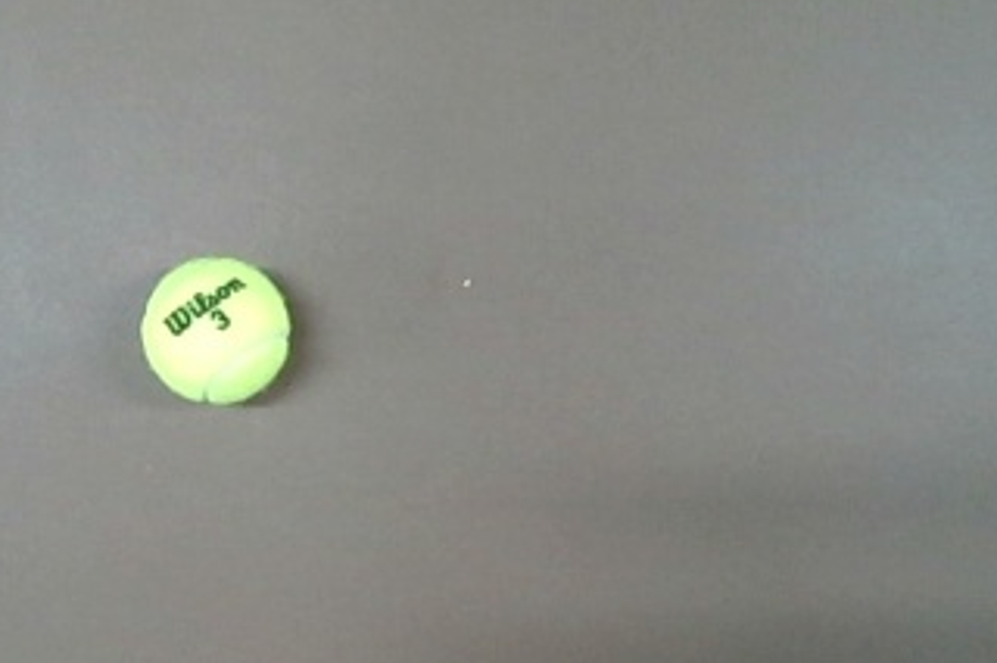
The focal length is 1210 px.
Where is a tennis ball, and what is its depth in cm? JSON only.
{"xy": [213, 325], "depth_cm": 54.0}
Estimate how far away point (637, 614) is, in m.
0.608
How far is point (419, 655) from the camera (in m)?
0.613
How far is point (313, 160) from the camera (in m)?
0.593
